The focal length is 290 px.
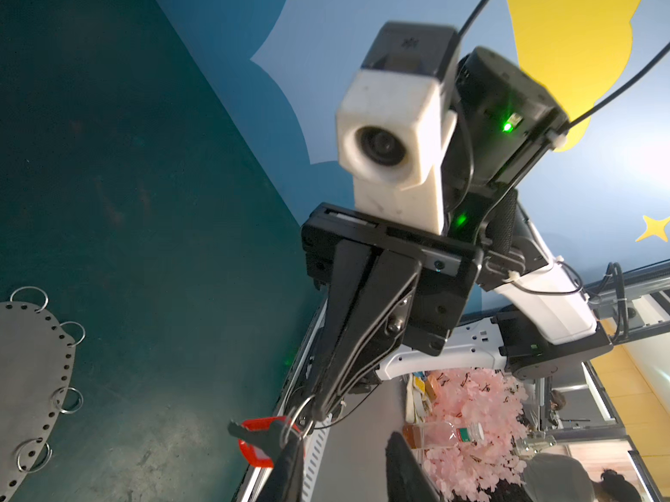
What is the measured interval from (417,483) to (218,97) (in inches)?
26.64

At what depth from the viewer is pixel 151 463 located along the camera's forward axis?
28.9 centimetres

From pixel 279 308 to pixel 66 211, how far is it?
313 mm

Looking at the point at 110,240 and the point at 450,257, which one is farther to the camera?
the point at 110,240

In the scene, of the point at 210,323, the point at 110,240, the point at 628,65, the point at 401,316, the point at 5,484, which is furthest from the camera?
the point at 628,65

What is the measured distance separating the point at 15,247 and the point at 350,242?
0.319 m

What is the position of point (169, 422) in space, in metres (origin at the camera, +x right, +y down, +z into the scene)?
(-0.187, 0.181, 0.317)

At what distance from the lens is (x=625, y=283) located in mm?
606

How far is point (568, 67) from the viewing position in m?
0.491

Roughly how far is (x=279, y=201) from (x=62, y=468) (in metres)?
0.506

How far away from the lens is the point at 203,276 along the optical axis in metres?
0.425

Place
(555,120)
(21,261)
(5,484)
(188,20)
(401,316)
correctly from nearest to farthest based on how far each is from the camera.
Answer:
1. (401,316)
2. (555,120)
3. (5,484)
4. (21,261)
5. (188,20)

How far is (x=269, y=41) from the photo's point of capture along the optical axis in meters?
0.581

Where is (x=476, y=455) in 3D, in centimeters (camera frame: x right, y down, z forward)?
(48.5, 65.1, 90.9)

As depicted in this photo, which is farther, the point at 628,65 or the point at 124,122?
the point at 628,65

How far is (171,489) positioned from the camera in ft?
0.961

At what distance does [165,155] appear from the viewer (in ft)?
1.473

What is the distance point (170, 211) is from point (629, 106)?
745mm

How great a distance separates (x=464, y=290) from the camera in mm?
156

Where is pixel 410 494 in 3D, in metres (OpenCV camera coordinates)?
(0.018, 0.052, 0.061)

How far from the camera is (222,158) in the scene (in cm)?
54.8

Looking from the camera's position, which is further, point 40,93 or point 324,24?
point 324,24

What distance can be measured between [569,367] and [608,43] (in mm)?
467
